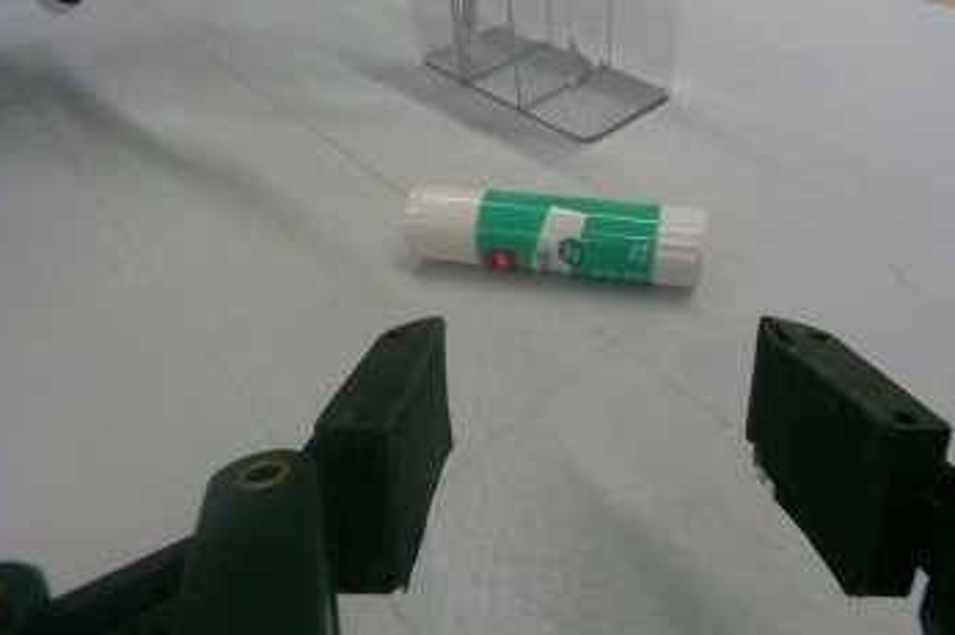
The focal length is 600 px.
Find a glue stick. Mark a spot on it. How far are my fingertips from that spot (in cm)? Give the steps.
Where the fingertips would meet: at (593, 374), depth: about 11.2 cm
Glue stick: at (626, 240), depth: about 18.2 cm
Ahead = object depth - fingertip depth = 18.2 - 11.2 = 7.0 cm
Right of the fingertips: about 1.5 cm
Down from the fingertips: about -3.6 cm
Straight-line distance = sqrt(ahead^2 + right^2 + down^2) = sqrt(7.0^2 + 1.5^2 + (-3.6)^2) = 8.0 cm
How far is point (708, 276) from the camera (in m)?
0.20
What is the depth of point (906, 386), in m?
0.17
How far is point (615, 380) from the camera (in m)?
0.17
